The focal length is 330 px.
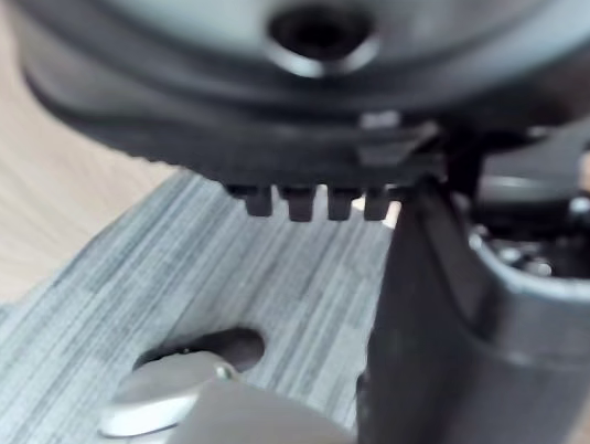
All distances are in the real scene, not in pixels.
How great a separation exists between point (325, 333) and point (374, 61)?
1.830ft

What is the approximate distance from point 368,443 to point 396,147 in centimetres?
6.4

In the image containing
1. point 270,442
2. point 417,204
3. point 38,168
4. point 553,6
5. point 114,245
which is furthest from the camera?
point 114,245

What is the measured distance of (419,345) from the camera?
5.4cm

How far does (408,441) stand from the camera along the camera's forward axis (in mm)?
58

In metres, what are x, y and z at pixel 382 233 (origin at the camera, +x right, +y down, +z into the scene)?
(0.171, 0.025, 0.628)

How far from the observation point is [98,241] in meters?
0.565

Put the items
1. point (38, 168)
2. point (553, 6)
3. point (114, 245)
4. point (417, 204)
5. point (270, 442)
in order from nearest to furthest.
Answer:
point (553, 6), point (417, 204), point (270, 442), point (38, 168), point (114, 245)

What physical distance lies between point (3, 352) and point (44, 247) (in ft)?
0.586

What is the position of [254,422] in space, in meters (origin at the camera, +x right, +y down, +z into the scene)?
(-0.016, 0.082, 0.135)

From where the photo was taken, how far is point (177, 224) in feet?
1.927

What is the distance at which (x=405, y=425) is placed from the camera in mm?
59

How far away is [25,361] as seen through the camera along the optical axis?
0.502 meters

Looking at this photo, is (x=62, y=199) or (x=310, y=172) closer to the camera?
(x=310, y=172)

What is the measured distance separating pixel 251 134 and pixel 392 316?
0.043m

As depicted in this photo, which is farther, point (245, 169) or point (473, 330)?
point (245, 169)

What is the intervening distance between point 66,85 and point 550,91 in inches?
2.89

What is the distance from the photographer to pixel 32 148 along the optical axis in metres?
0.341

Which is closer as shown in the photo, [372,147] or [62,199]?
[372,147]

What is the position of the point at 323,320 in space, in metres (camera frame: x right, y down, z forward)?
(0.051, 0.173, 0.565)

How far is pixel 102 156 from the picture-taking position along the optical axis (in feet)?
1.408

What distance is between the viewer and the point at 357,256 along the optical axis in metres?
0.608

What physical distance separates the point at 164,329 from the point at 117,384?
0.311ft
